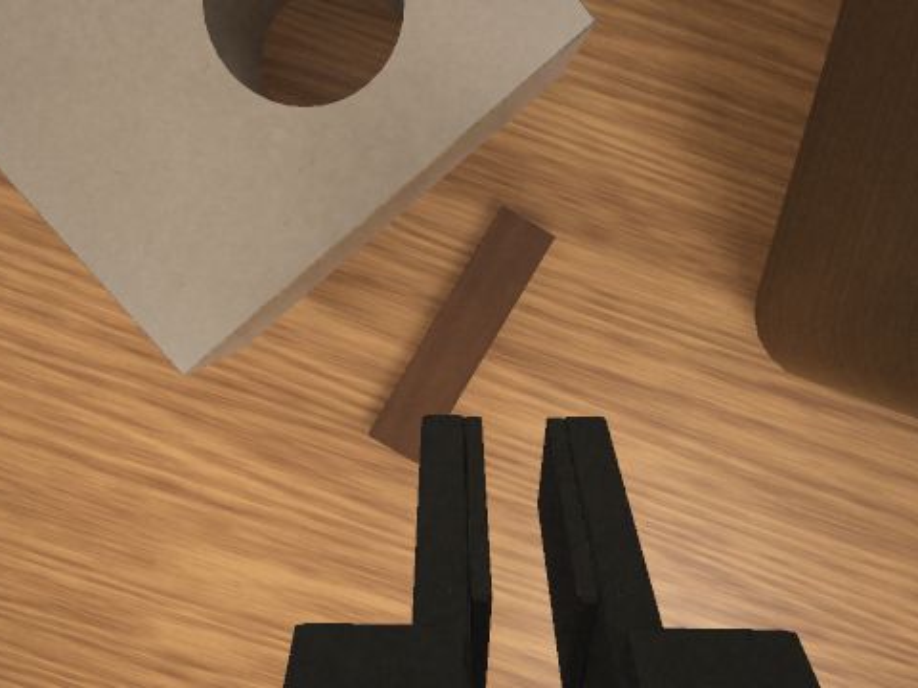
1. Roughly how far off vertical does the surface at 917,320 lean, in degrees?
0 degrees
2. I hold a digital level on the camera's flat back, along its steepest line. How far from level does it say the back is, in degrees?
7 degrees
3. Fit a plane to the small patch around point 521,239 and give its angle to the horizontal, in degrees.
0 degrees
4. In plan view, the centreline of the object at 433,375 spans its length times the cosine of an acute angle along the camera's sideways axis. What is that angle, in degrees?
60 degrees
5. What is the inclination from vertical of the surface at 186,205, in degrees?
90 degrees
